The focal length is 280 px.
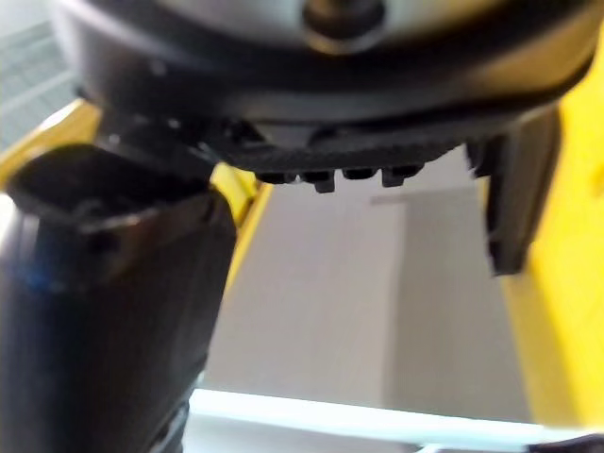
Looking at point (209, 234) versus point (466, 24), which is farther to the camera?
point (209, 234)

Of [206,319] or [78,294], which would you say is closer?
[78,294]

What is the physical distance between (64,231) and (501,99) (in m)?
0.068

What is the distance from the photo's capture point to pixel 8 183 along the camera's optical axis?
1.35 inches

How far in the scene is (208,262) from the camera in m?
0.064

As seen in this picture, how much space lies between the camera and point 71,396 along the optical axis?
0.046 meters

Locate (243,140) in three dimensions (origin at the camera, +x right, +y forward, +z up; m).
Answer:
(-0.014, 0.060, 0.019)

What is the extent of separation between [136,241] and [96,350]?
0.060 ft

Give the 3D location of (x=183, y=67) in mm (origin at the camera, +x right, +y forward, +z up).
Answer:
(-19, 44, 25)

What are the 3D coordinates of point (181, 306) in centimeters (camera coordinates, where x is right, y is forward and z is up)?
(-2.7, 6.1, -1.6)

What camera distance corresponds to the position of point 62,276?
0.039m

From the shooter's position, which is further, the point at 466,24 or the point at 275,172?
the point at 275,172

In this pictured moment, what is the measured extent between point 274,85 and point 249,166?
0.027 meters

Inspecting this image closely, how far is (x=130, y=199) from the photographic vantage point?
0.047 metres

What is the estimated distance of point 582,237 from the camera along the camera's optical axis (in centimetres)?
25.6

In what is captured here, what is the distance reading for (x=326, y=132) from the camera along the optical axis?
57mm

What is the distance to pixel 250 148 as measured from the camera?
63mm

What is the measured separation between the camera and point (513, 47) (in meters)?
0.041

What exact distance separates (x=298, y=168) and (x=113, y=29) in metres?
0.046

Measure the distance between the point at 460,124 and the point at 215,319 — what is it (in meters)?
0.072

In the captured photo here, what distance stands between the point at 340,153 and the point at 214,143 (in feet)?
0.094
